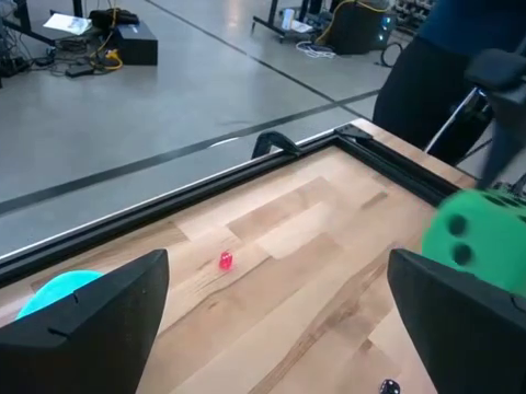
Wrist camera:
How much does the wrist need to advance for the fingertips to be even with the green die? The forward offset of the green die from the gripper's fingertips along the tool axis is 125 millimeters.
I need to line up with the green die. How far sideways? The left-right offset of the green die with respect to the end effector is 163 millimeters right.
